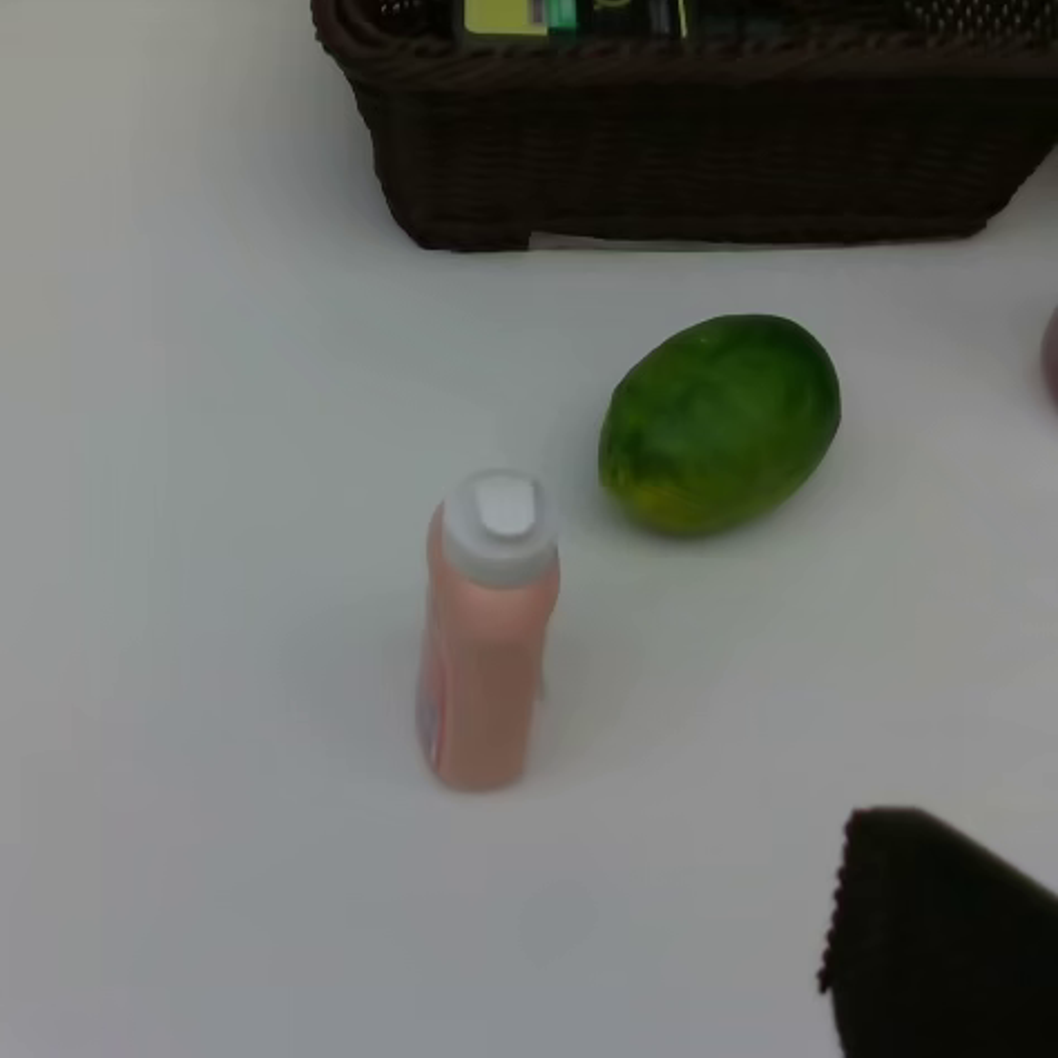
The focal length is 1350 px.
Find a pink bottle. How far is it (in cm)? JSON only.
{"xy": [494, 576], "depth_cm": 31.9}
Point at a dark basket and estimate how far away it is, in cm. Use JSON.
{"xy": [896, 119], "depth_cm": 47.7}
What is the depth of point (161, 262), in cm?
54.1
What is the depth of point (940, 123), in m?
0.477
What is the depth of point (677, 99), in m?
0.468
